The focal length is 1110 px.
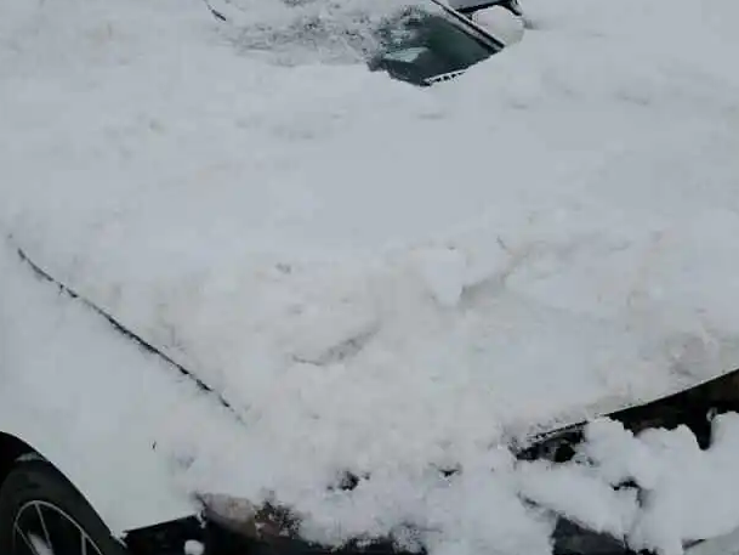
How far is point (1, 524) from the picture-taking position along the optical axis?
242 cm

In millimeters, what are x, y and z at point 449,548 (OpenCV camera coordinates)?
(128, 432, 1773)

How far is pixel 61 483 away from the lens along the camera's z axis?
7.03ft

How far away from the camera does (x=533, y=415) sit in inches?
73.1

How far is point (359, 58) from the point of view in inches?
132

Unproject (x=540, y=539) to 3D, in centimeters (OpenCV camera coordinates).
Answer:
(28, 43, 180)

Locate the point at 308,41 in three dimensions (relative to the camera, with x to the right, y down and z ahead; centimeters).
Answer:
(-18, -71, 337)

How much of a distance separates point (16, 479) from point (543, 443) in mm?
1114

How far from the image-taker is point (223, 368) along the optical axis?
1.91 m

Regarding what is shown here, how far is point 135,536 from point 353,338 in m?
0.52

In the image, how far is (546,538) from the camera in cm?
181

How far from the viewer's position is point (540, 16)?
997 centimetres

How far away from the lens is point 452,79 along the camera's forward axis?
3317 millimetres

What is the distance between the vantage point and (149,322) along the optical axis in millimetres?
2033
